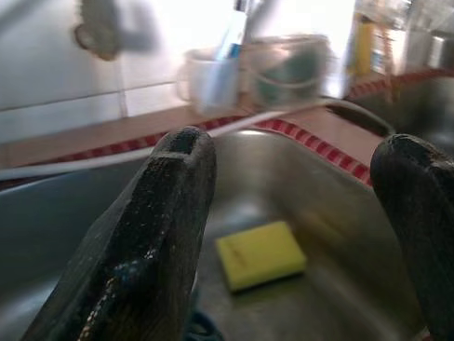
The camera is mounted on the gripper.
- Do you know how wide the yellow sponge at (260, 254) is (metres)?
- 0.094 metres
